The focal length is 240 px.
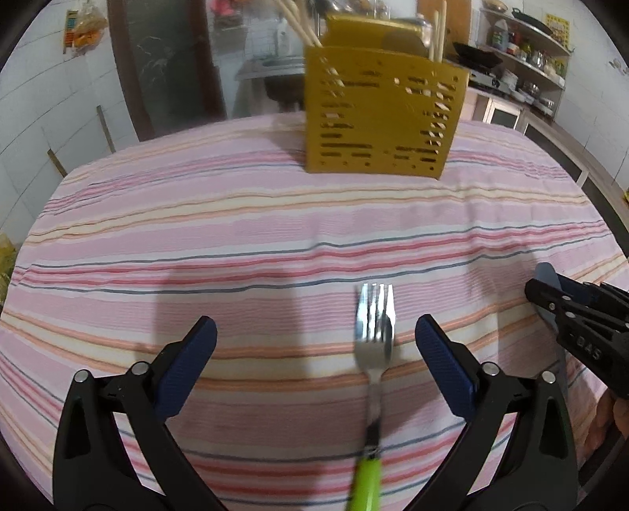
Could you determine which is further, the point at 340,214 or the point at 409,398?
the point at 340,214

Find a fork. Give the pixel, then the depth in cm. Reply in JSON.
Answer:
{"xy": [375, 330], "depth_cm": 13.6}

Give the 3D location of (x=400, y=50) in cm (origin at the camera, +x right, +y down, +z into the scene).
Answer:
(9.5, -22.1, 18.7)

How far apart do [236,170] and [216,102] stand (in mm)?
1352

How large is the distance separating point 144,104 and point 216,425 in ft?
5.708

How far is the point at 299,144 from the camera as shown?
0.271 meters

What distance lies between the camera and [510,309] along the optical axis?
0.135 m

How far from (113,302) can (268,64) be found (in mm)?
1074

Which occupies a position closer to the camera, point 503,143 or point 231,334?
point 231,334

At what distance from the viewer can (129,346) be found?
0.400ft

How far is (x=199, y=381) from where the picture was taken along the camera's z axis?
0.115 metres

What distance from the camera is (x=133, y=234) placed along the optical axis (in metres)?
0.184

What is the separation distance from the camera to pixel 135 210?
20.4cm

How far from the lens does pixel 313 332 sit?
0.448 feet

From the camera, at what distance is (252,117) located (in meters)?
0.326

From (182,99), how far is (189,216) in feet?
4.808

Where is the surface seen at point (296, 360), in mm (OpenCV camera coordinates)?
(-10, 62, 126)

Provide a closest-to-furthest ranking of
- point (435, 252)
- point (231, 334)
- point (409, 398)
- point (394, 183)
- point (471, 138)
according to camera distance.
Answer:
1. point (409, 398)
2. point (231, 334)
3. point (435, 252)
4. point (394, 183)
5. point (471, 138)
